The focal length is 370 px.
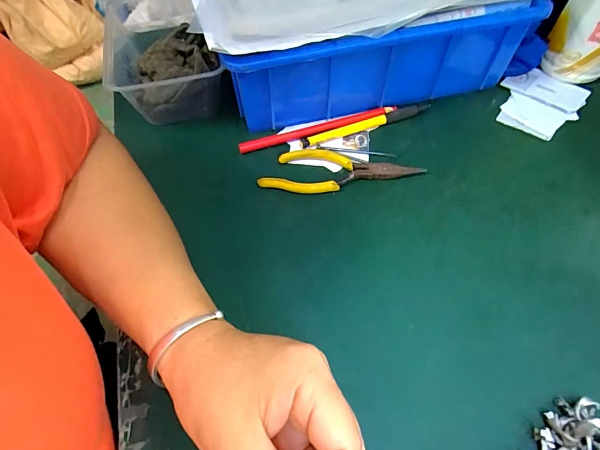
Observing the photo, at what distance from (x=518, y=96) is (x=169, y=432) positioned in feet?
1.42

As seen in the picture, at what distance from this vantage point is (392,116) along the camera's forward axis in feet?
1.22

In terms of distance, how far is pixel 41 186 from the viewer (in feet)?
0.69

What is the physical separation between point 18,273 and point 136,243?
70mm

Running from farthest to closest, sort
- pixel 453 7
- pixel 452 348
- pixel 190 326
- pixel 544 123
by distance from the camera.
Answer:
pixel 544 123, pixel 453 7, pixel 452 348, pixel 190 326

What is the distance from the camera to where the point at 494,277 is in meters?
0.28

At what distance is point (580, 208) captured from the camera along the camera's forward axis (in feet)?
1.04

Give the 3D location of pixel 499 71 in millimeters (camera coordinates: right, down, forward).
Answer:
(203, -156, 381)

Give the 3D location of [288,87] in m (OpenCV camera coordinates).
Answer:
(-0.010, -0.123, 0.330)

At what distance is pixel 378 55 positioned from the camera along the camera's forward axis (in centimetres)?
32.0

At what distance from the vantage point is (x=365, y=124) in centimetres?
36.5

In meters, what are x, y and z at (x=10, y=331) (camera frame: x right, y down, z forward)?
(-0.123, 0.045, 0.155)

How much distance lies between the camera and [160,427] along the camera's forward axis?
23.2 cm

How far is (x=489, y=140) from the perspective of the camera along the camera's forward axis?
360 mm

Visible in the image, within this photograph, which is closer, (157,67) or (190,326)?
(190,326)

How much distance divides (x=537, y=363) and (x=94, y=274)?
0.961 feet

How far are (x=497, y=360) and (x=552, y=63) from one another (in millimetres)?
319

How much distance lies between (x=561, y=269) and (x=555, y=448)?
126 mm

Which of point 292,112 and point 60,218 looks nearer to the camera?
point 60,218

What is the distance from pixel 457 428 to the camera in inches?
9.13

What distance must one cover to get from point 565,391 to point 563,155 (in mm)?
213

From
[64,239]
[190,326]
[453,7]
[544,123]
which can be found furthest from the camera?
[544,123]
